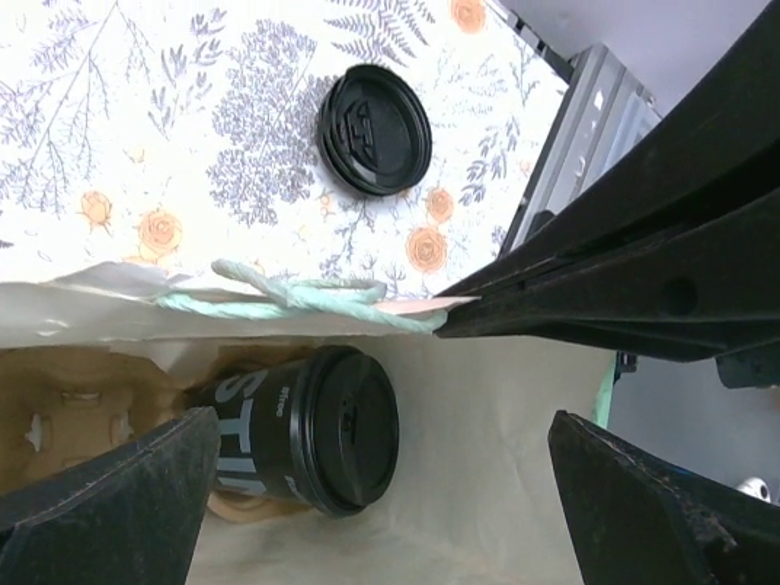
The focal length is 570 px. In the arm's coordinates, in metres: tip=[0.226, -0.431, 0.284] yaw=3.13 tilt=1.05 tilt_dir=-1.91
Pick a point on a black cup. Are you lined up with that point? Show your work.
Black cup: at (309, 425)
Spot straight below the gripper: (232, 413)
Gap right in the picture ≈ 0.025 m
Gap up in the picture ≈ -0.006 m
Picture right, in the arm's axes = (cos(yaw), sin(yaw)) = (cos(3.13), sin(3.13)) = (-1.000, 0.012)
Picture up, in the arm's axes = (-sin(yaw), cos(yaw)) = (-0.012, -1.000)
Move = gap right * picture right + gap up * picture up = 0.025 * (-1.000, 0.012) + (-0.006) * (-0.012, -1.000) = (-0.025, 0.006) m
Goal = tip + move = (0.226, -0.431) + (-0.025, 0.006) = (0.201, -0.425) m
Length of the move = sqrt((-0.025)^2 + 0.006^2) = 0.026 m
Lined up (within 0.02 m)? 0.026 >= 0.02, so no
